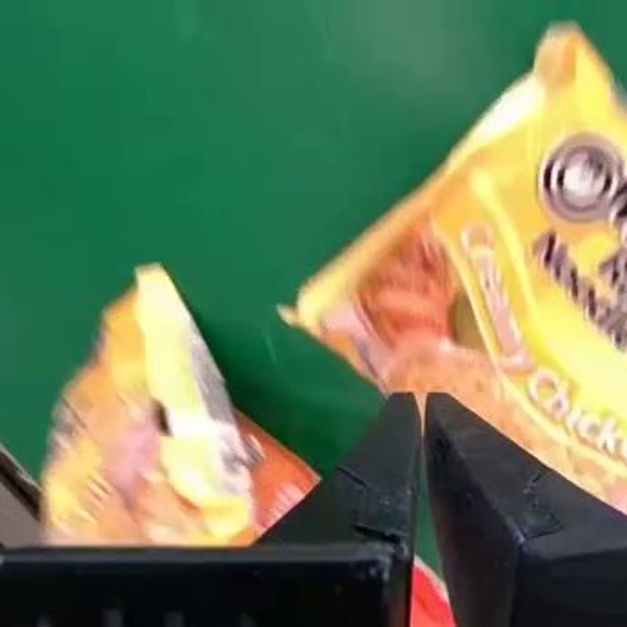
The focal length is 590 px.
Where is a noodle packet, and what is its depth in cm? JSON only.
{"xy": [169, 473], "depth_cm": 18.6}
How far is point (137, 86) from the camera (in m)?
0.206
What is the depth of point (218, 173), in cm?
21.1
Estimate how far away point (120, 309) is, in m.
0.228
